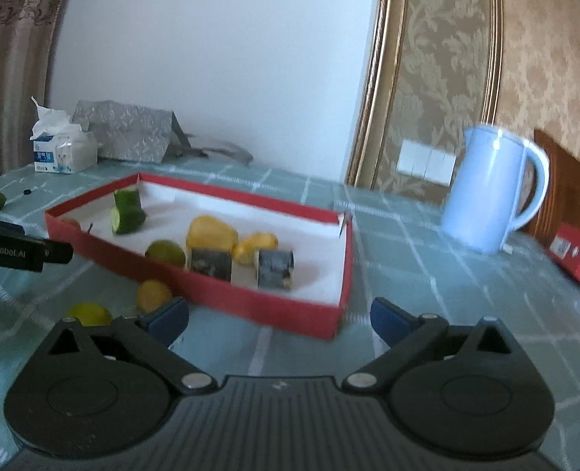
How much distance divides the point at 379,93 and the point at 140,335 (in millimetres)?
736

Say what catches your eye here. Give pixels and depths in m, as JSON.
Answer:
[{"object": "small orange fruit", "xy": [153, 295], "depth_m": 0.177}]

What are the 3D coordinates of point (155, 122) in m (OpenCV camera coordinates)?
(-0.282, -0.238, 0.512)

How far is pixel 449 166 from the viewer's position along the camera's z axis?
2.268ft

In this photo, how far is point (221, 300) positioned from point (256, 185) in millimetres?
353

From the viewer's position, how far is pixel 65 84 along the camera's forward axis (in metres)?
0.739

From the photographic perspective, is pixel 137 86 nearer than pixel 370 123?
No

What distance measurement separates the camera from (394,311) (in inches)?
4.39

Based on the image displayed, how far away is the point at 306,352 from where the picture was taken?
0.619ft

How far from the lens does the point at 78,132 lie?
41.2 cm

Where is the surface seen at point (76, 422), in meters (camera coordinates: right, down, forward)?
(-0.040, 0.036, 0.033)

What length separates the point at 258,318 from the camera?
20.1 centimetres

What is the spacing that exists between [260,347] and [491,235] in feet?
1.567

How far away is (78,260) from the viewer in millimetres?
216

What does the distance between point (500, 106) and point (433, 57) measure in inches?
11.59

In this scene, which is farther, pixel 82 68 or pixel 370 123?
pixel 82 68

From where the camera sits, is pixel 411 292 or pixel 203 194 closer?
pixel 411 292

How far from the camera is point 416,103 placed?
637 mm
